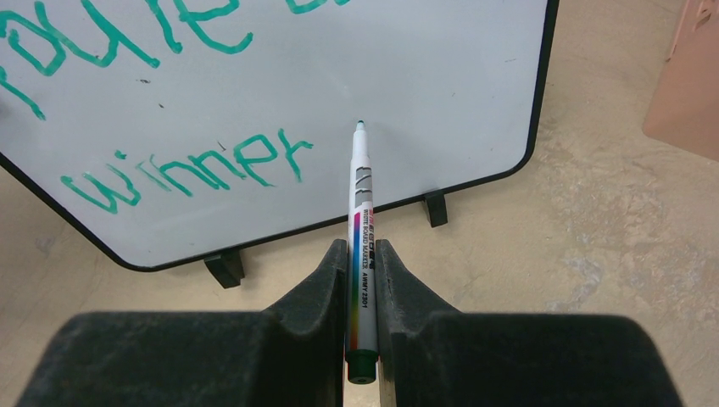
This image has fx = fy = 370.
> How far back from the lens is the white marker at (361, 220)? [centimeters] Just the number.
15
> What's the distance from my viewpoint to the spot at pixel (551, 210)? [centimeters] Just the number.
28
> What's the camera depth reading for the spot at pixel (515, 242)? [centimeters] Just the number.
28
> Judging by depth only, is the spot at pixel (230, 218) nearer to the viewer than the spot at pixel (644, 86)? Answer yes or no.
yes
> Estimate how far from the lens the spot at pixel (568, 64) is. [centimeters] Just the number.
30
> Compute the depth of the spot at pixel (428, 262) in camera coordinates. [centimeters] Just the number.
28
> Can you tell how far the spot at pixel (568, 84) is from the camera? [centimeters] Just the number.
30
